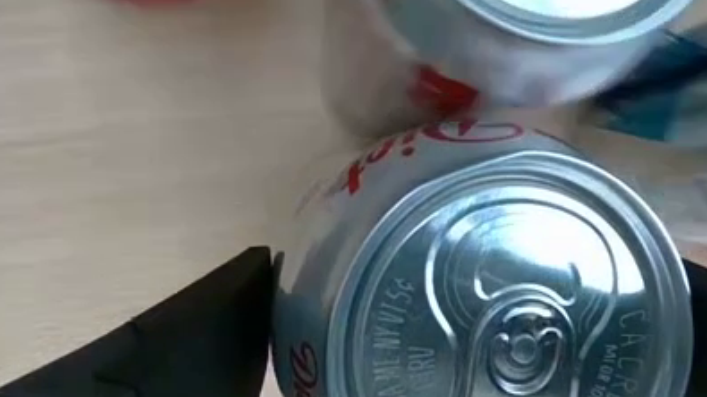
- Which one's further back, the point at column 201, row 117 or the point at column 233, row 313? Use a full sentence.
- Of the point at column 201, row 117 and the point at column 233, row 313, the one with the larger depth is the point at column 201, row 117.
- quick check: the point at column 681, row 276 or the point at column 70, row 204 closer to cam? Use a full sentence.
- Of the point at column 681, row 276 and the point at column 70, row 204, the camera is closer to the point at column 681, row 276.
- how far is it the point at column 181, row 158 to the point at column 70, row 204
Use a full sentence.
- The distance separating the point at column 181, row 158 and the point at column 70, row 204 is roughly 1.4 inches.
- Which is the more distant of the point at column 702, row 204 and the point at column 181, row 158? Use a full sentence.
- As for the point at column 702, row 204 and the point at column 181, row 158, the farther away is the point at column 181, row 158.
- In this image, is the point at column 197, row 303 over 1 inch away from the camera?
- yes
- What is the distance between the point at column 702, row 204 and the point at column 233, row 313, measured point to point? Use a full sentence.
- Measured point to point, the point at column 702, row 204 and the point at column 233, row 313 are 4.6 inches apart.
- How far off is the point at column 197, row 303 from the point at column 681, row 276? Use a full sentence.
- The point at column 681, row 276 and the point at column 197, row 303 are 2.7 inches apart.
